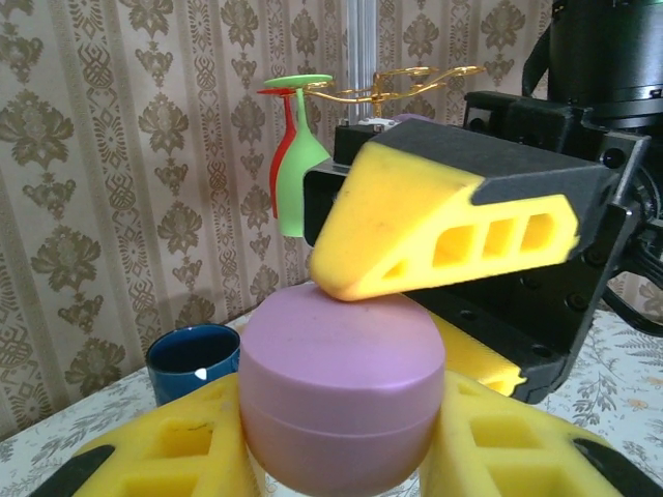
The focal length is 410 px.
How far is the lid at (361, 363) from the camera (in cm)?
6.9
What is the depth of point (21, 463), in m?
0.373
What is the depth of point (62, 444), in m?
0.392
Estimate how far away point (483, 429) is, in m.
0.067
